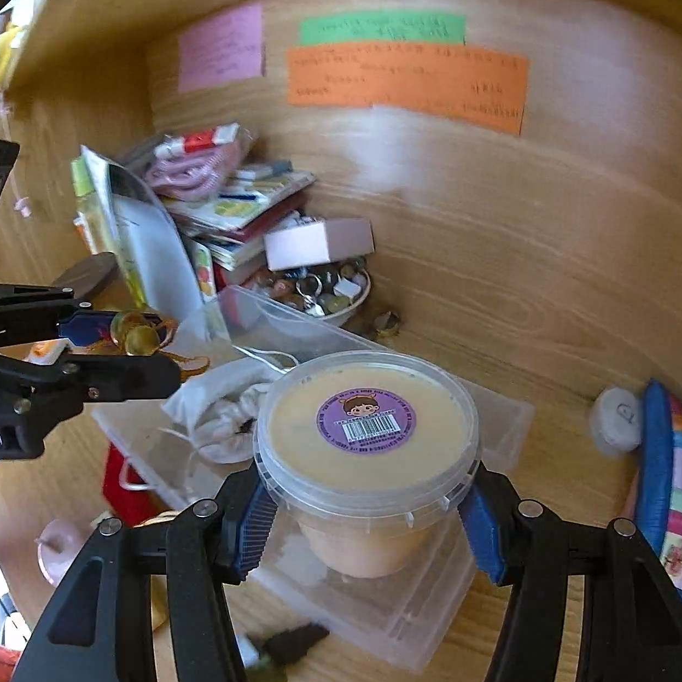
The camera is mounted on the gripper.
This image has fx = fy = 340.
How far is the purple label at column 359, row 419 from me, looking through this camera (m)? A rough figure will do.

0.10 meters.

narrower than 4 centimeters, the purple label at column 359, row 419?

Yes.

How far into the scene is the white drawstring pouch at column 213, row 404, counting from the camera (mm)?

219 millimeters.

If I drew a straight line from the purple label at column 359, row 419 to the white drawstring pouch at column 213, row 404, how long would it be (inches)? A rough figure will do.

6 inches.

